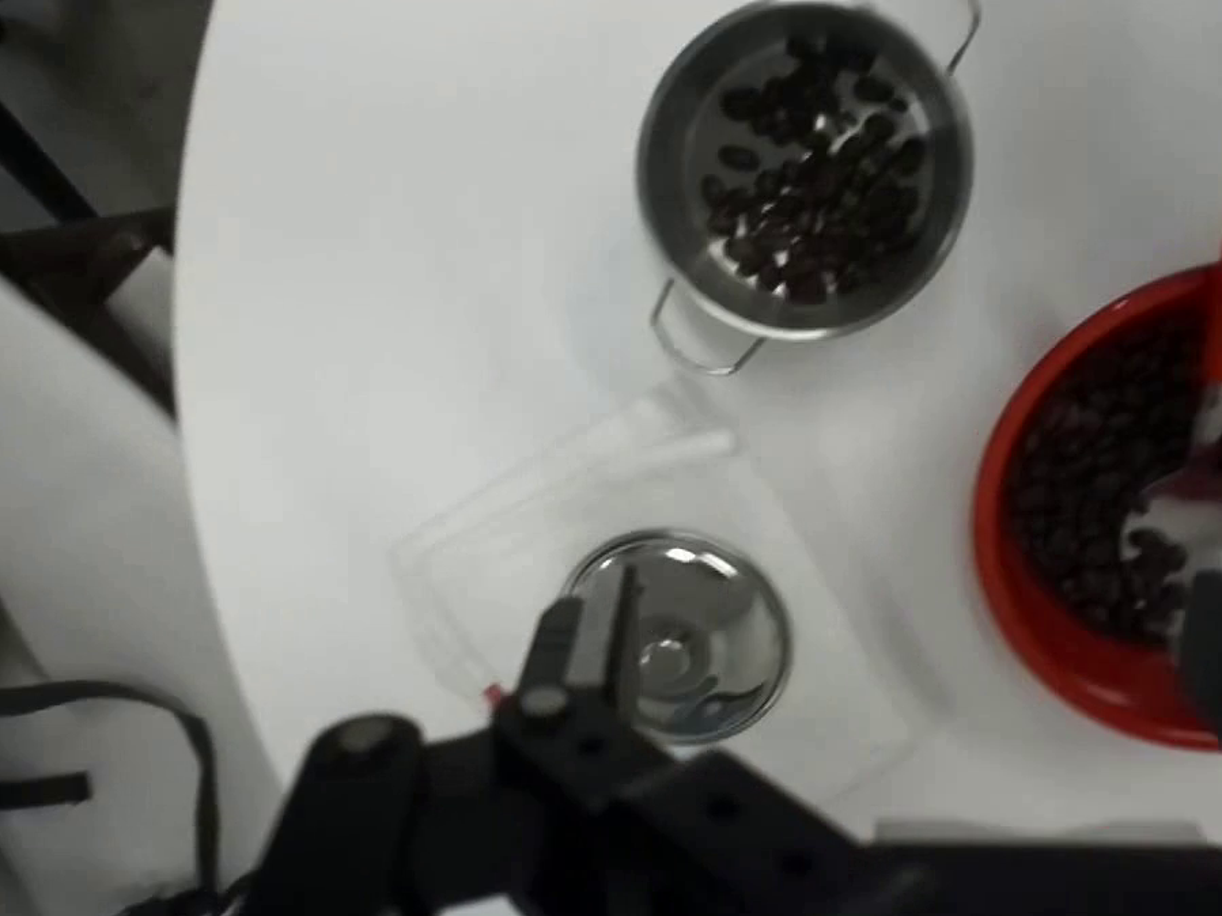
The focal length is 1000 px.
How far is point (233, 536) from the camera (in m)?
0.42
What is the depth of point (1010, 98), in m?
0.33
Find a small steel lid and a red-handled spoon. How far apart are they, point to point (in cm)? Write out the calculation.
Small steel lid: at (714, 623), depth ≈ 38.1 cm
Red-handled spoon: at (1198, 507), depth ≈ 34.3 cm
Difference across the image ≈ 17.3 cm
Depth difference = 38.1 - 34.3 = 3.8 cm
Distance = sqrt(difference across the image^2 + depth difference^2) = sqrt(17.3^2 + 3.8^2) = 17.7 cm
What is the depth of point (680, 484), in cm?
37.2
